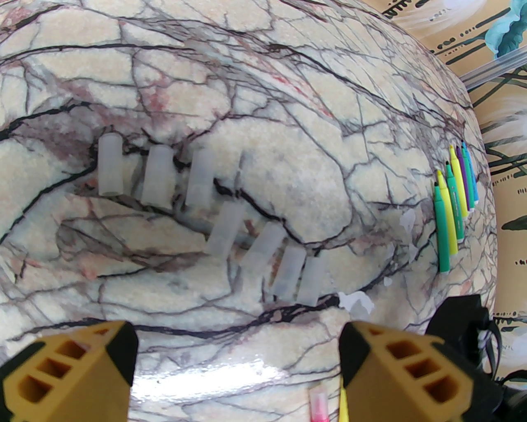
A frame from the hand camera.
Would nudging the yellow pen near (456,167) a little to the right in the camera's view make the gap between the yellow pen near (456,167) and the gripper smaller or larger?
Larger
Which side of the yellow pen near (456,167) would I tap, left or right as seen in the image, to move it closer to the pink pen near (317,395)?
Right
A curtain is raised over the photo from its bottom edge. Which of the yellow pen near (456,167) or the pink pen near (317,395) gets covered first?
The pink pen
A rangefinder aimed at the pink pen near (317,395) accidentally measured the yellow pen near (456,167) instead. Is the resulting reading for the pink pen near (317,395) too low or too high?
Too high
